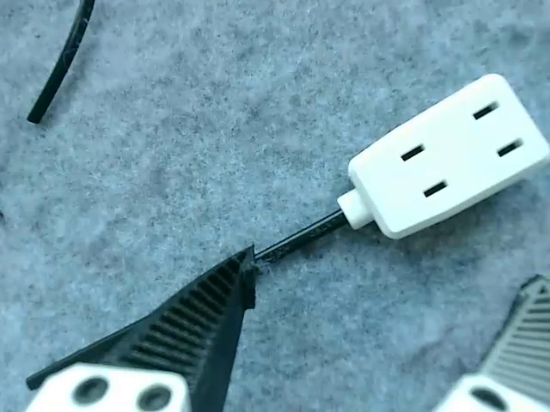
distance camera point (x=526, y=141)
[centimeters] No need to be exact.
About 10 cm

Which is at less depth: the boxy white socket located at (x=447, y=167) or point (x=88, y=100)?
The boxy white socket located at (x=447, y=167)

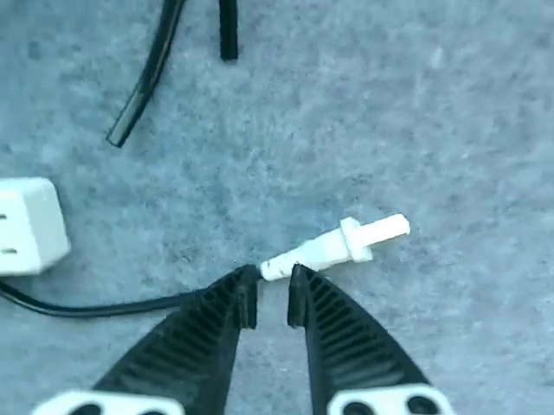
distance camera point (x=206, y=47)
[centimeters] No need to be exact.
About 13 cm

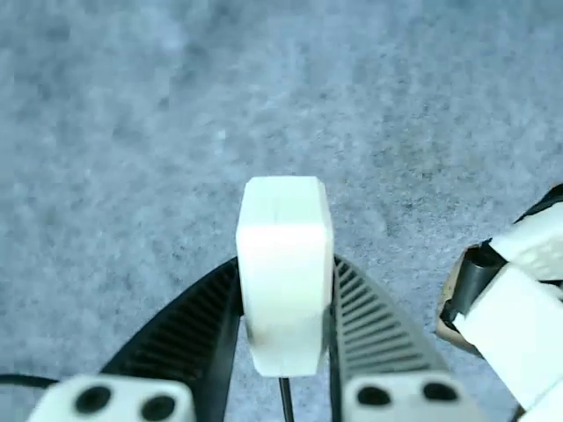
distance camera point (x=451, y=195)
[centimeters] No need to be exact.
About 19 cm

